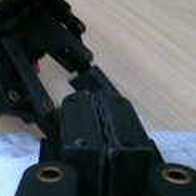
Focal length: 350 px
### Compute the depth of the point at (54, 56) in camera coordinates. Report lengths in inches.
9.0 in from the camera.

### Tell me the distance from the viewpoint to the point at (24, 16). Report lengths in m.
About 0.200 m from the camera.

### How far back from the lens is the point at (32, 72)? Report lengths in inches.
It's about 7.3 in away.

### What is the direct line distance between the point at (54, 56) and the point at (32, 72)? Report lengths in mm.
Estimated: 46 mm.

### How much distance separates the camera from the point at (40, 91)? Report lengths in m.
Estimated at 0.185 m.

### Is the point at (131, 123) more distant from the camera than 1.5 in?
yes

